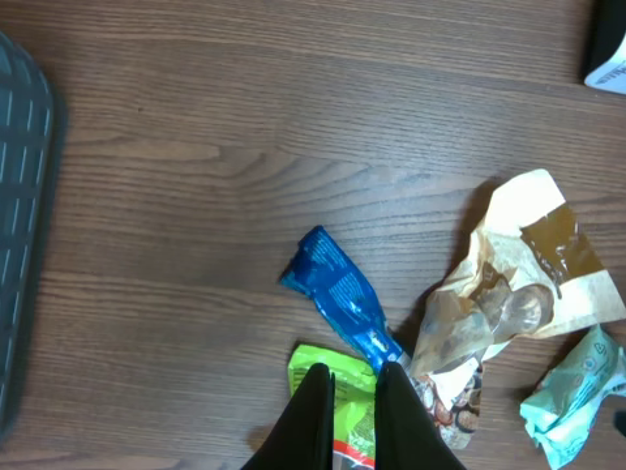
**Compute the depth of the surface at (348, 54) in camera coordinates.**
~372 mm

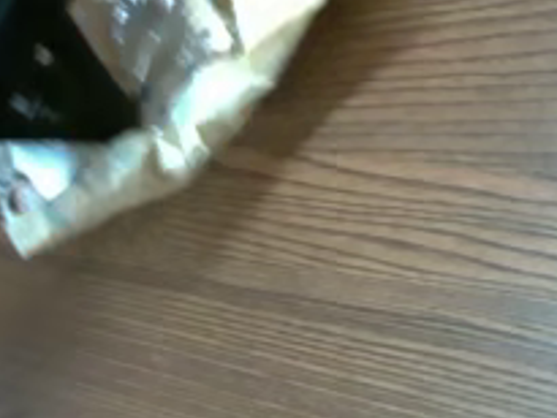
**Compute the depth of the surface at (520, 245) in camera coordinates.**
~396 mm

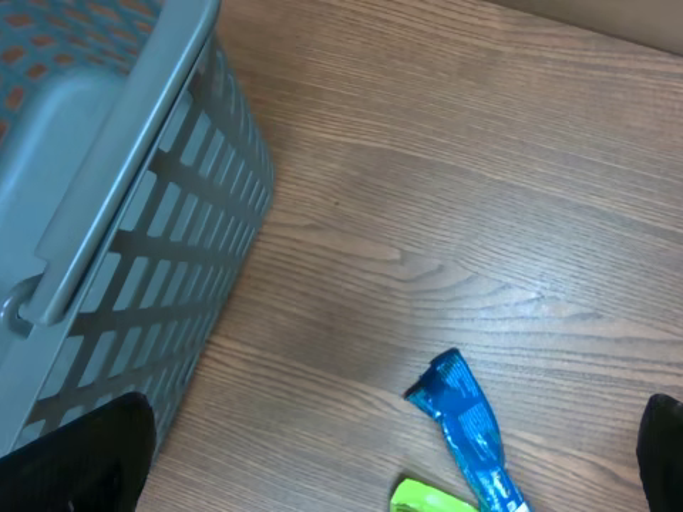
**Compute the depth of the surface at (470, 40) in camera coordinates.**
~432 mm

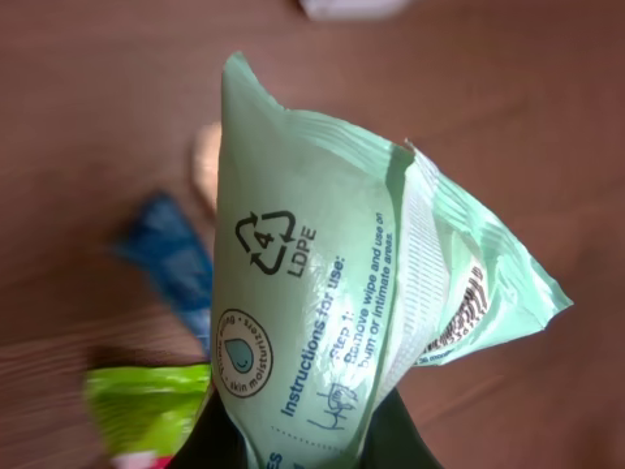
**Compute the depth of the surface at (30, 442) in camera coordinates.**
~324 mm

